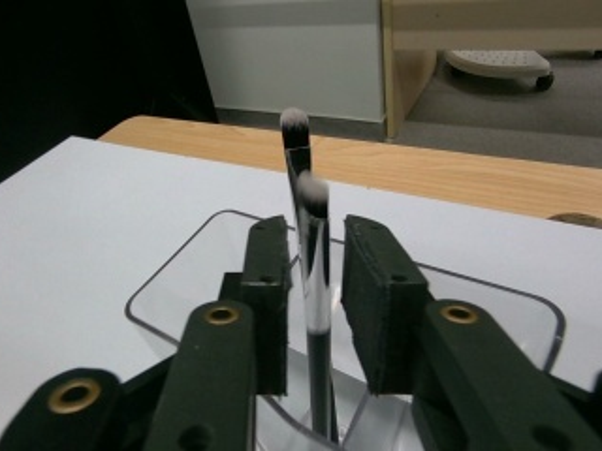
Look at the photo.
pixel (14, 119) farther than pixel (484, 175) by (millimeters) = 764
more distant: pixel (219, 94) or pixel (64, 147) = pixel (219, 94)
depth margin pixel (313, 113) over pixel (40, 288) (millimeters) = 1233
pixel (34, 309) depth (millimeters) = 289
